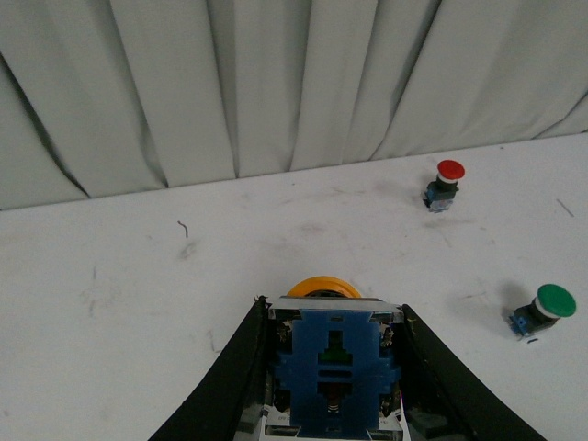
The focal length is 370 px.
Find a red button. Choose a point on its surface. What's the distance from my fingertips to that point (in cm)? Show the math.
Where the fingertips would meet: at (326, 302), depth ≈ 10.2 cm
Red button: at (450, 169), depth ≈ 50.7 cm
Ahead = object depth − fingertip depth = 50.7 − 10.2 = 40.5 cm
Right of the fingertips ≈ 20.8 cm
Down from the fingertips ≈ -9.9 cm
Straight-line distance = √(ahead² + right² + down²) = √(40.5² + 20.8² + (-9.9)²) = 46.6 cm
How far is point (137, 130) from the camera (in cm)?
45.7
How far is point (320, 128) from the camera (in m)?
0.514
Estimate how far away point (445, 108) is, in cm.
54.5
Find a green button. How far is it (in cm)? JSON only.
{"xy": [558, 302], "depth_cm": 37.7}
